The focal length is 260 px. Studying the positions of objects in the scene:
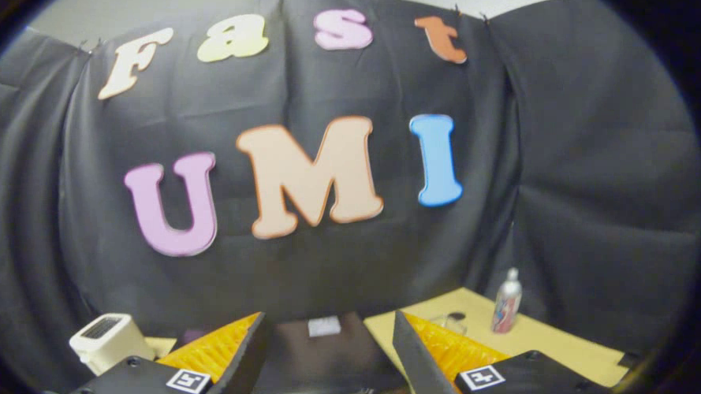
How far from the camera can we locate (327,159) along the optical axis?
668 mm

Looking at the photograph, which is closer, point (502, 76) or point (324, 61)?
point (324, 61)

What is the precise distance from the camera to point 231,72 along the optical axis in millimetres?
597

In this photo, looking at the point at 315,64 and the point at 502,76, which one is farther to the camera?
the point at 502,76

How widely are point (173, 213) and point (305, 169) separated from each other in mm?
384

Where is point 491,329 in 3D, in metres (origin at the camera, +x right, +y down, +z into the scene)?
(0.359, 0.366, 0.489)

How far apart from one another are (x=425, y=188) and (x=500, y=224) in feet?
1.255

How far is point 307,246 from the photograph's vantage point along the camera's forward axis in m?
0.662

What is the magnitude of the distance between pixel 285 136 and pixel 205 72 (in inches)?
13.75

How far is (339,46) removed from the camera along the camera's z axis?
67.5 cm

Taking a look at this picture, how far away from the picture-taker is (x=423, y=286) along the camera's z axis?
76.3 centimetres

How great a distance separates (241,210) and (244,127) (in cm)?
25.1

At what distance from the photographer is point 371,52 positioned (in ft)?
2.301

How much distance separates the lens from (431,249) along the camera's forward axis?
0.767 metres

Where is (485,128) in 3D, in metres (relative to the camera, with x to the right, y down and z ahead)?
(0.484, -0.287, 0.811)

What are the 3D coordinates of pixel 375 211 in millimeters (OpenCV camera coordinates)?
(70, 45, 709)

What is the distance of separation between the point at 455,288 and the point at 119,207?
111.9 centimetres

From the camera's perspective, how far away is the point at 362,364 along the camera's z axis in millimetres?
253

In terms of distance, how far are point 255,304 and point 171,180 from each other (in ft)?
1.491

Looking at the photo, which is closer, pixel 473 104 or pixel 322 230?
pixel 322 230

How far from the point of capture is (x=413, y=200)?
0.741 metres
